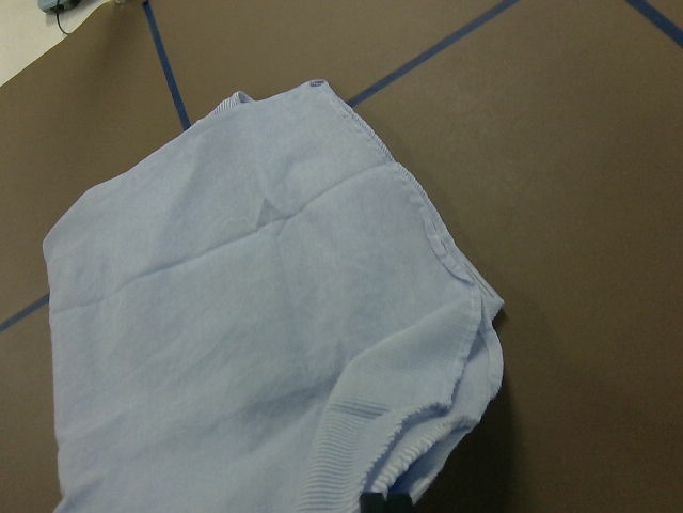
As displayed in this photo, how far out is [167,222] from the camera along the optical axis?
1.535 feet

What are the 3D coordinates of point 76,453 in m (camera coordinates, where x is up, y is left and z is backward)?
(-0.164, 0.220, -0.406)

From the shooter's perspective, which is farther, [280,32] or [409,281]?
[280,32]

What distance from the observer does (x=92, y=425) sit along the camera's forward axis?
1.352ft

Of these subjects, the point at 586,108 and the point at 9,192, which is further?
the point at 9,192

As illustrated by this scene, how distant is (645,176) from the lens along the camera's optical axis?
1.115 ft

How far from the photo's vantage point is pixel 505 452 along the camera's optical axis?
0.304 metres

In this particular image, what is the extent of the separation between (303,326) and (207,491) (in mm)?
132

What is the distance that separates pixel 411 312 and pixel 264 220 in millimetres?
159

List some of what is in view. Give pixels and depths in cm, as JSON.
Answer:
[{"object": "shirt", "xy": [247, 353], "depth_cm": 37.7}]

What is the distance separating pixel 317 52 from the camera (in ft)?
1.640

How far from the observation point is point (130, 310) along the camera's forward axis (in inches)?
17.38

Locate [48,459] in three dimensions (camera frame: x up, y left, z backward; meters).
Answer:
(-0.175, 0.253, -0.423)

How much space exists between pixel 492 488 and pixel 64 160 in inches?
22.46

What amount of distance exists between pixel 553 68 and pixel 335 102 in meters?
0.185

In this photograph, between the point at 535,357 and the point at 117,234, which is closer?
the point at 535,357

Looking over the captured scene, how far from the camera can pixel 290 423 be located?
0.346 meters

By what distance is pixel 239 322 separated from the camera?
1.289 feet
